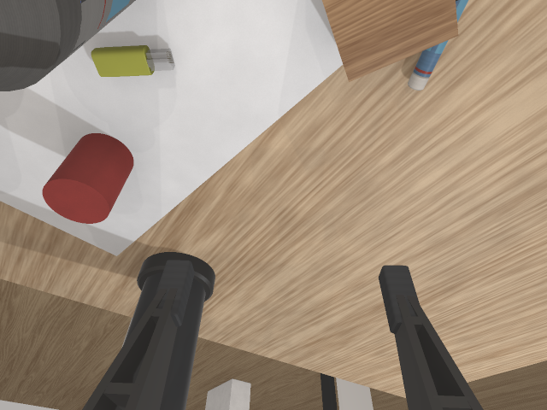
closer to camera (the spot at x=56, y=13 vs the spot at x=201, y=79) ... The spot at x=56, y=13.
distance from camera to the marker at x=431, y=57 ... 210 mm.
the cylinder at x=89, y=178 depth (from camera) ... 233 mm.
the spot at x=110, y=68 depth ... 218 mm.
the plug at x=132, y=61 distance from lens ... 214 mm.
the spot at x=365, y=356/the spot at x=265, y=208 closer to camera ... The spot at x=265, y=208.
